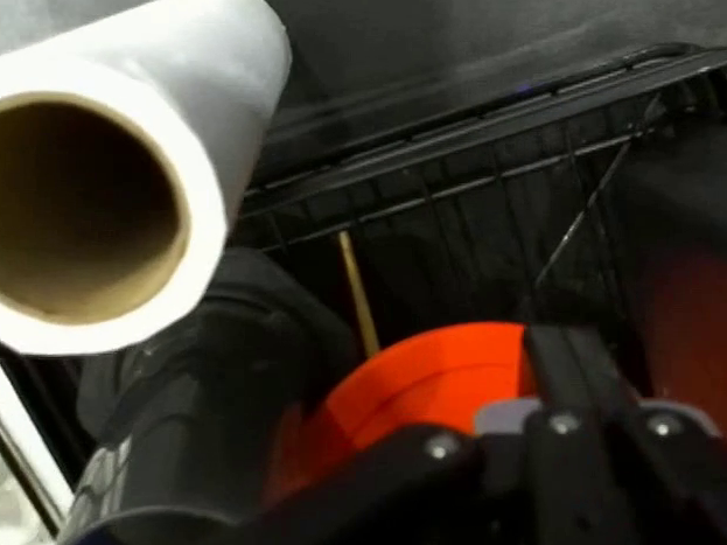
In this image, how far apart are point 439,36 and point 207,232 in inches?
8.43

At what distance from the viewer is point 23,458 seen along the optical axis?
38.1 centimetres

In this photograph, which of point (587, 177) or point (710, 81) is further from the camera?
point (587, 177)

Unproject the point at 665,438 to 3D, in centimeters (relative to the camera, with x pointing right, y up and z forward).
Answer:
(4.4, -2.4, 12.1)

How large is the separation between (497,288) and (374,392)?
0.07 metres

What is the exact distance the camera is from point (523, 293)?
1.138 feet

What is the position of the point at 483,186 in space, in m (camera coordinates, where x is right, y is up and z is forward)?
(0.046, 0.033, 0.326)

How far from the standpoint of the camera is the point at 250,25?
270mm

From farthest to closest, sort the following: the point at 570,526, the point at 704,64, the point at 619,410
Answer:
1. the point at 704,64
2. the point at 619,410
3. the point at 570,526

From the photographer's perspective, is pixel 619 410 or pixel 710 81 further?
pixel 710 81

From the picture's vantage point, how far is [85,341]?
6.04 inches

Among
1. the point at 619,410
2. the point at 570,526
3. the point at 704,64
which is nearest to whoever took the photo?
the point at 570,526

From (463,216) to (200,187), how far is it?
0.20m

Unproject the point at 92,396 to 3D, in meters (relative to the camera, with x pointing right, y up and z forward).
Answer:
(-0.099, -0.046, 0.319)

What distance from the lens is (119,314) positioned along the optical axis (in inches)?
6.03

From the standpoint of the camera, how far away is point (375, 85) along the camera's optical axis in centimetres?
34.1

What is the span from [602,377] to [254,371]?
15.9 centimetres

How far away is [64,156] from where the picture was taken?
185 mm

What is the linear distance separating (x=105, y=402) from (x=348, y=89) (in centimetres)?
15.1

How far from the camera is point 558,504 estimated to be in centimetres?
9.8

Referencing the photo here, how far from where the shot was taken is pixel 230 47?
0.707 ft

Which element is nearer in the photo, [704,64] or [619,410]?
[619,410]

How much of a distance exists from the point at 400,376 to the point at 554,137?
10.8cm
